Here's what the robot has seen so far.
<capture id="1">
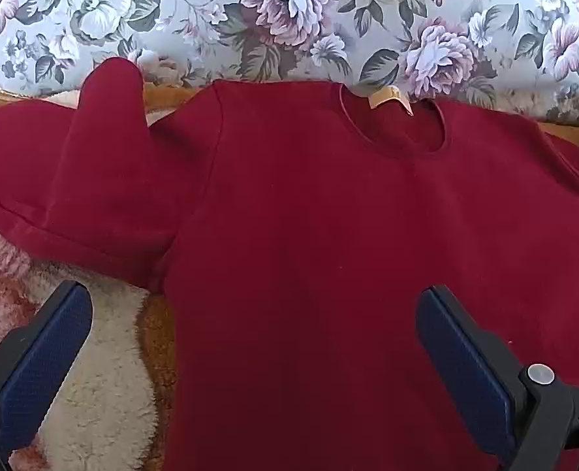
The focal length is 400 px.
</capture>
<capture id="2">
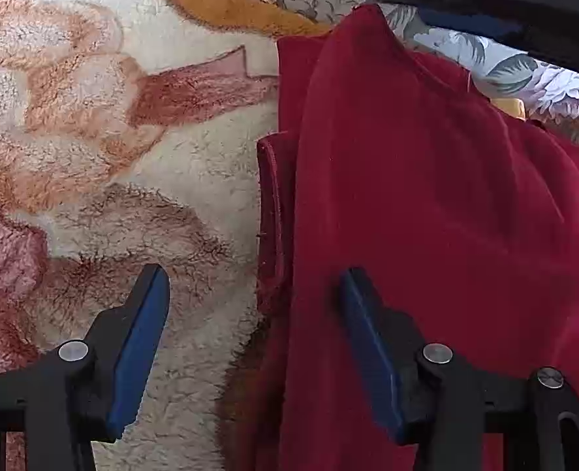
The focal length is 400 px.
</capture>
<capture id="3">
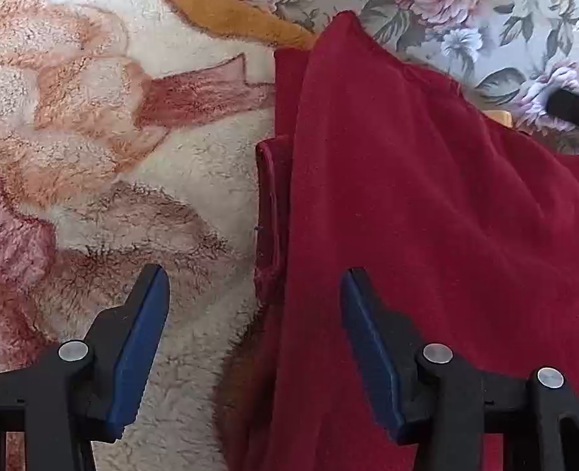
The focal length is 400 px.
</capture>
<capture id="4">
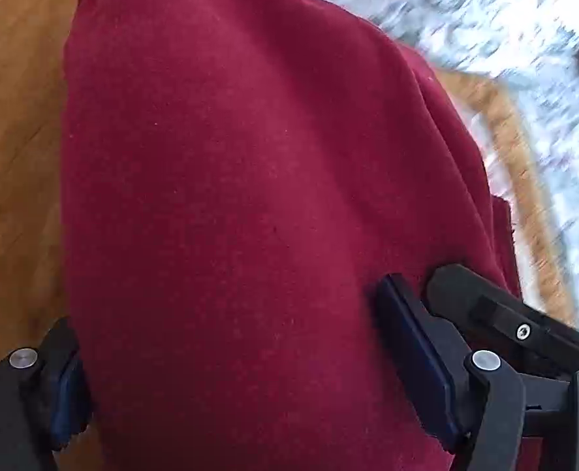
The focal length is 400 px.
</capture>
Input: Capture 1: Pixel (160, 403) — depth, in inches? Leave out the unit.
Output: 6.7
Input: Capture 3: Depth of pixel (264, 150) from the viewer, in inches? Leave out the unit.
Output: 6.4
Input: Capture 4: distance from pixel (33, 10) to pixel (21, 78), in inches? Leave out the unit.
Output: 2.0
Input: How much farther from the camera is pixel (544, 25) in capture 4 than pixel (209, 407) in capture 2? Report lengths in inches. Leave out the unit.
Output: 10.6
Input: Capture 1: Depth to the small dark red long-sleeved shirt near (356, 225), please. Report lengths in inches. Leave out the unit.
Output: 9.5
